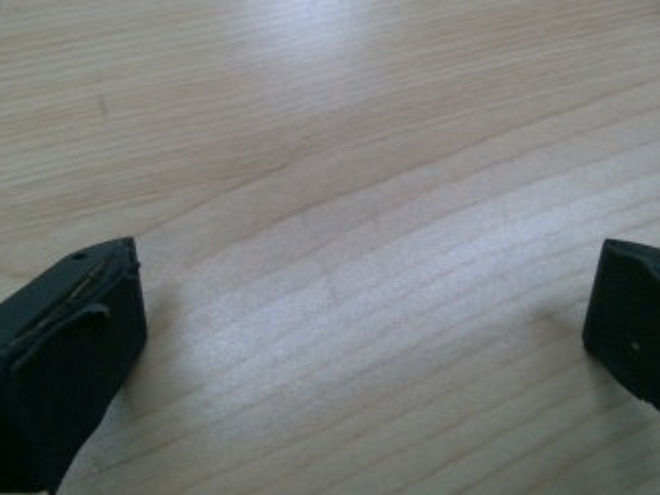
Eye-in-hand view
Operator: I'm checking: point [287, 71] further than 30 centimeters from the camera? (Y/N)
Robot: N
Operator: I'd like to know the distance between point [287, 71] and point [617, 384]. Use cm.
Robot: 11.1
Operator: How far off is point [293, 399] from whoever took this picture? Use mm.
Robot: 90
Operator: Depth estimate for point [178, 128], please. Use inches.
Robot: 4.6
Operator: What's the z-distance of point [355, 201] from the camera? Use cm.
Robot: 10.9
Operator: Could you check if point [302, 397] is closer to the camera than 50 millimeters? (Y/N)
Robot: N
